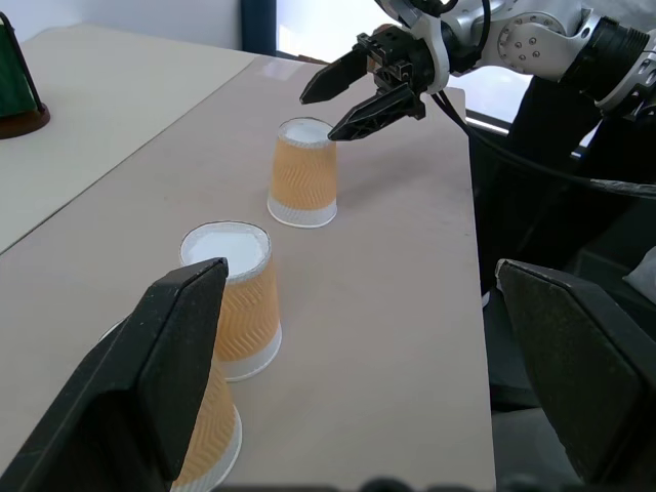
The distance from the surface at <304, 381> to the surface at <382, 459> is 6.6 cm.
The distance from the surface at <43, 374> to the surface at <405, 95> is 32.0 cm.
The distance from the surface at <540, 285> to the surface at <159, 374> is 7.5 cm.
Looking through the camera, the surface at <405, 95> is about 32.3 cm away.
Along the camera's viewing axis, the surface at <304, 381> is 26.2 cm out.
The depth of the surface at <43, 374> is 24.8 cm.
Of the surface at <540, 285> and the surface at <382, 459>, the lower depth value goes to the surface at <540, 285>.
